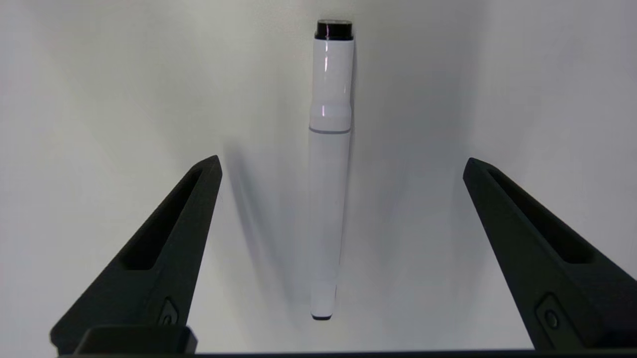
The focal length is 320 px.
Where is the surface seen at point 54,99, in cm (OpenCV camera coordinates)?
(-11.3, -3.5, 13.4)

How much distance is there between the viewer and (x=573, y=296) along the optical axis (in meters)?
0.07

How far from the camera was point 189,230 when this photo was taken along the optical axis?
0.09 meters

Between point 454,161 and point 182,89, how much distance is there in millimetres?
119

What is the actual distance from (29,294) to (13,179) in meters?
0.10

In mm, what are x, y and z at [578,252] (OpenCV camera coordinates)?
(62, 17, 77)

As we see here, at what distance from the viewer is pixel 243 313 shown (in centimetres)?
21.0

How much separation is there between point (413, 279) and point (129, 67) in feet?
0.57

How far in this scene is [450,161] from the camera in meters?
0.14

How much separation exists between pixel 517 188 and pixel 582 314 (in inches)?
1.68

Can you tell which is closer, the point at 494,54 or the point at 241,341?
the point at 494,54

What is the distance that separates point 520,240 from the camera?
8.7cm

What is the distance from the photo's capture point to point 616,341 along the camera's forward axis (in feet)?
0.20

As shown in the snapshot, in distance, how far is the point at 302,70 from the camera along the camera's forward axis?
0.405ft

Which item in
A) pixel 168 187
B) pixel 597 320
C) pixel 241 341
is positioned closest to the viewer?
pixel 597 320

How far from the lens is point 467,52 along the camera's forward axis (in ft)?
0.39

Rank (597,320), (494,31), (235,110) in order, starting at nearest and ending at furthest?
(597,320)
(494,31)
(235,110)

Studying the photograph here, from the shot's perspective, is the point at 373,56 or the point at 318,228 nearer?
the point at 373,56

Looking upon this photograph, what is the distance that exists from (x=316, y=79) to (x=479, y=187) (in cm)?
7.1

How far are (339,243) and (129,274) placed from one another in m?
0.11

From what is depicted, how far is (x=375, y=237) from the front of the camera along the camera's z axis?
16.9cm

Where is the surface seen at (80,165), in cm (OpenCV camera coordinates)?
(-11.6, -0.8, 15.2)

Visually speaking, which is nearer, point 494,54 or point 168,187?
point 494,54
